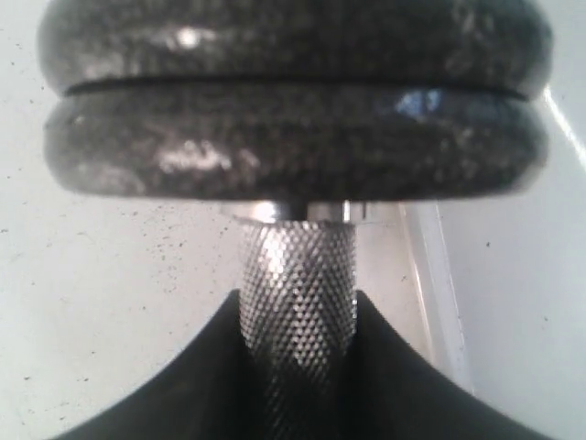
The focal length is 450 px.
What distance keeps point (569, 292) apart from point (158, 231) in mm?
191

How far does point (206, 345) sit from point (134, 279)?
9.1cm

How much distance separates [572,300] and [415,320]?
0.085m

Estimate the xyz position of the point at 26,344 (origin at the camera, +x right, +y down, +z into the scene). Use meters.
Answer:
(-0.087, 0.048, 0.150)

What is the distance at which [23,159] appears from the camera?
0.154 m

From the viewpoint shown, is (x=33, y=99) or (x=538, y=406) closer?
(x=33, y=99)

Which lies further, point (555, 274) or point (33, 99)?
point (555, 274)

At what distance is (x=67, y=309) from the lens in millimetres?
155

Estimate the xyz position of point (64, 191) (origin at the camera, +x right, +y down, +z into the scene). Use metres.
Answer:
(-0.078, -0.003, 0.157)

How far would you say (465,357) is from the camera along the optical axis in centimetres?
19.7

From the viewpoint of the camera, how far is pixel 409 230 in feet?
0.639

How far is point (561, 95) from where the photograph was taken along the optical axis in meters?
0.226

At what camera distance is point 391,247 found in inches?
7.55

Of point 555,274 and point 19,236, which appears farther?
point 555,274

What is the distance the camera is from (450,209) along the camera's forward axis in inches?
7.96

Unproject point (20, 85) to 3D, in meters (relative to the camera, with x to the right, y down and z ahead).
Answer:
(-0.092, -0.039, 0.155)

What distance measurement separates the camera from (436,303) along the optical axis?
0.641 feet

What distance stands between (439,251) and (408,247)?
0.051 ft

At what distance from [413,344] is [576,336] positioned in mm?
87

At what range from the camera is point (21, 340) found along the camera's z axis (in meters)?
0.150
